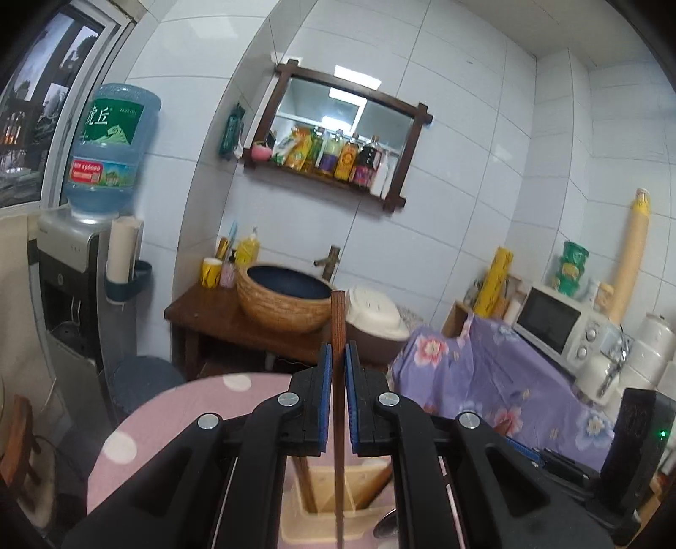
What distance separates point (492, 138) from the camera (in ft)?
3.569

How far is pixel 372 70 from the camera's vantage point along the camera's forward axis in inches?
36.92

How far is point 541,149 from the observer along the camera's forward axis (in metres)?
1.007

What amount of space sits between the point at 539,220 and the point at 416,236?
70.3 cm

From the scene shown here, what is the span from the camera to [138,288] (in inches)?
23.91

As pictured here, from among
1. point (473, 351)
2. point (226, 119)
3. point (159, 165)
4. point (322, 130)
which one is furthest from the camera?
point (473, 351)

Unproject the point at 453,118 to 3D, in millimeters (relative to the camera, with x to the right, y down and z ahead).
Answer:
(593, -853, 1042)

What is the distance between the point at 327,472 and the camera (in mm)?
260

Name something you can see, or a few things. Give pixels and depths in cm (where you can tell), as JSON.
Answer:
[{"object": "mirror", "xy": [338, 110]}, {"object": "white wall tiles", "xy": [465, 139], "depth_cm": 108.5}, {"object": "upright chopstick", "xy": [337, 321], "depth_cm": 11.9}]

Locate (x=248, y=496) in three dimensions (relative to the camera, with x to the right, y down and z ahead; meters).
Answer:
(-0.020, 0.047, 0.040)

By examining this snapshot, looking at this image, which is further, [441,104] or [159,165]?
[441,104]

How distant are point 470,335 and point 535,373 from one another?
0.435 metres

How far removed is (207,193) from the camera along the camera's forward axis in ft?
2.692

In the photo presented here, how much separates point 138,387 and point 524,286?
165.4 centimetres

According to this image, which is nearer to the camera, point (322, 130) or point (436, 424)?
point (436, 424)

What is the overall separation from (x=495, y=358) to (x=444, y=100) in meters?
1.275

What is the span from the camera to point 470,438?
0.058 meters

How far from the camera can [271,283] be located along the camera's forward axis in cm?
103.1
